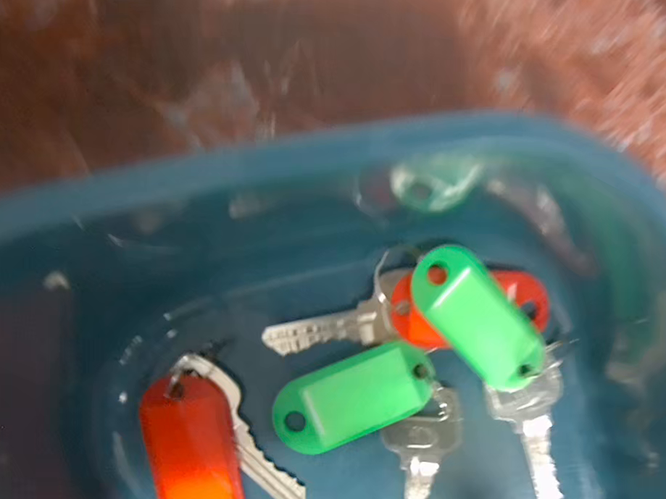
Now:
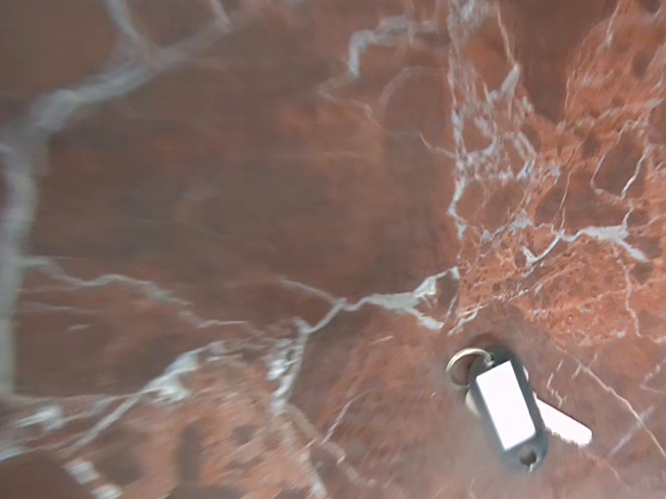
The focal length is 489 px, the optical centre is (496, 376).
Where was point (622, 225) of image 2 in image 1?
out of view
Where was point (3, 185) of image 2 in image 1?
out of view
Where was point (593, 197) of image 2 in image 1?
out of view
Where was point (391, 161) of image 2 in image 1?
out of view
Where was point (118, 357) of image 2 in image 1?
out of view
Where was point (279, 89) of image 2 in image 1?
out of view
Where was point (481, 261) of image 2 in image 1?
out of view
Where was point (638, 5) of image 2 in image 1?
out of view
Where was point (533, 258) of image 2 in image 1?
out of view
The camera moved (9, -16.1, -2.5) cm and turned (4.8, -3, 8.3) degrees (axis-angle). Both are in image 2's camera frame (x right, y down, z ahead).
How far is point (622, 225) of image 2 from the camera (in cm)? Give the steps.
In image 1: out of view, so can't triangulate
Depth ≈ 20.0 cm
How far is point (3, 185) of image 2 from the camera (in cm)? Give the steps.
In image 1: out of view, so can't triangulate
Depth ≈ 16.3 cm
